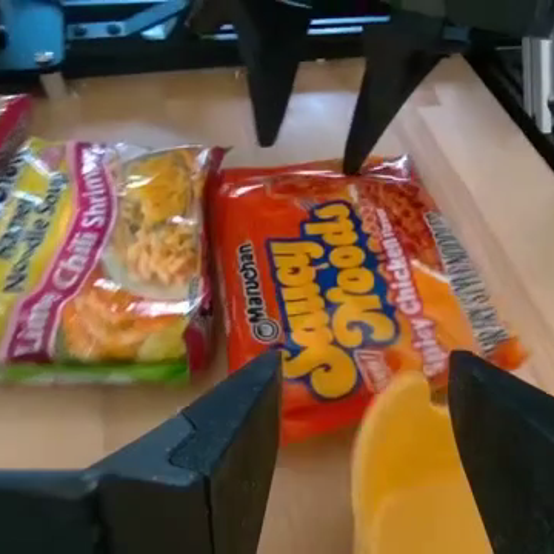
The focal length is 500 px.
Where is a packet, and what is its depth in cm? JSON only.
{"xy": [354, 291], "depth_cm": 20.8}
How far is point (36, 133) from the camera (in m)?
0.292
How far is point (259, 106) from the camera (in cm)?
25.8
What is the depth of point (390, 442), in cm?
15.4
